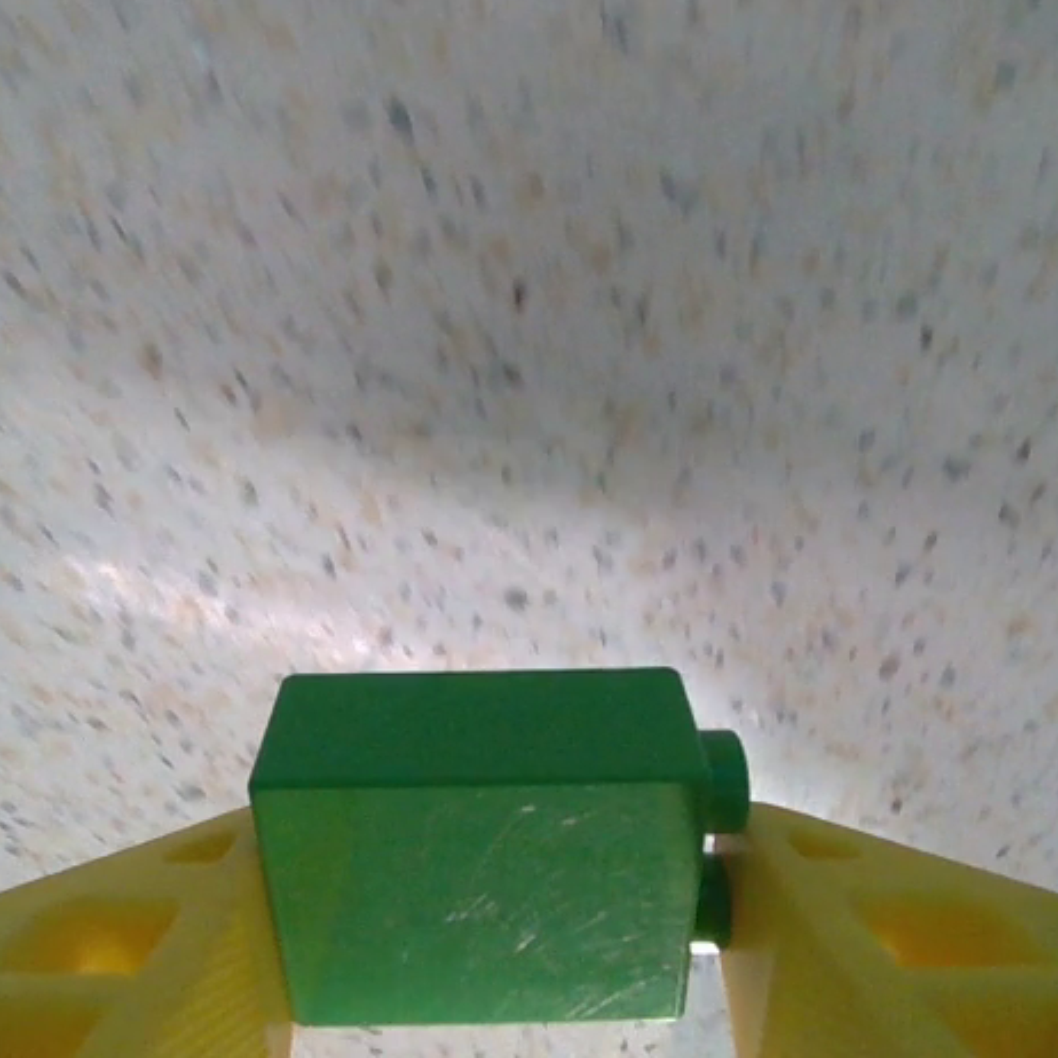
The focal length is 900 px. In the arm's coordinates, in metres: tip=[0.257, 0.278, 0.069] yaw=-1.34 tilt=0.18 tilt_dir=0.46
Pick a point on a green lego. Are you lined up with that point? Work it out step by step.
Green lego: at (482, 841)
Where the gripper would land: (508, 850)
Gap right in the image ≈ -0.002 m
Gap up in the image ≈ 0.010 m
Image right, in the arm's axes = (cos(yaw), sin(yaw)) = (cos(-1.34), sin(-1.34)) = (0.229, -0.973)
Image up, in the arm's axes = (-sin(yaw), cos(yaw)) = (0.973, 0.229)
Move = gap right × image right + gap up × image up = -0.002 × (0.229, -0.973) + 0.010 × (0.973, 0.229) = (0.009, 0.004) m
New position = tip + move = (0.257, 0.278) + (0.009, 0.004) = (0.266, 0.282) m
Distance to move = √(0.009² + 0.004²) = 0.010 m
Lined up (within 0.02 m)? 0.010 < 0.02, so yes
